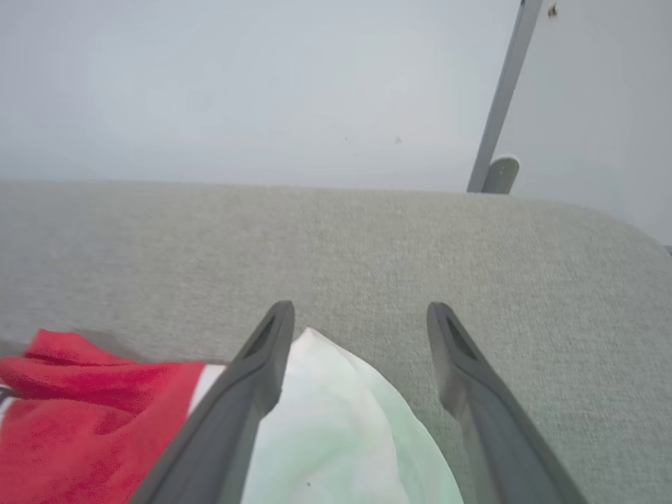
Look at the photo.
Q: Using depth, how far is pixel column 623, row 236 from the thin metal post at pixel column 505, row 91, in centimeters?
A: 21.1 centimeters.
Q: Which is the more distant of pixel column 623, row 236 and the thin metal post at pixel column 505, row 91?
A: The thin metal post at pixel column 505, row 91.
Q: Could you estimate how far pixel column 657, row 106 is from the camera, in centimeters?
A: 39.0 centimeters.
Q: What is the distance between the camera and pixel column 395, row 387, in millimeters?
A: 185 millimeters.
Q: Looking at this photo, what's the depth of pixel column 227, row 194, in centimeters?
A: 30.5 centimeters.
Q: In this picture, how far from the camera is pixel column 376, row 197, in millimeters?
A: 299 millimeters.
